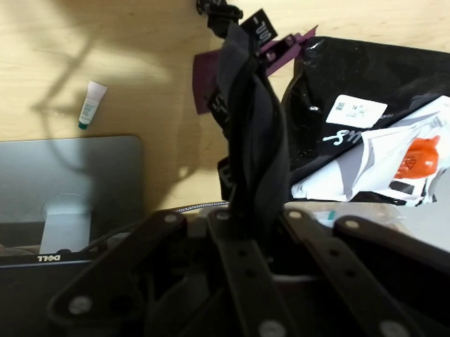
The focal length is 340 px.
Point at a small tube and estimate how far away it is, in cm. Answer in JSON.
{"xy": [91, 105], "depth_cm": 47.3}
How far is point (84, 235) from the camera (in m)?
0.532
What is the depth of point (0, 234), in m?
0.573
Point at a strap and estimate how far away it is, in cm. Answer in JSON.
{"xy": [255, 117], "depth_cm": 12.7}
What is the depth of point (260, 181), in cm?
12.4
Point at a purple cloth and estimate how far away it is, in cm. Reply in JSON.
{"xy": [205, 79], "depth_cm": 48.0}
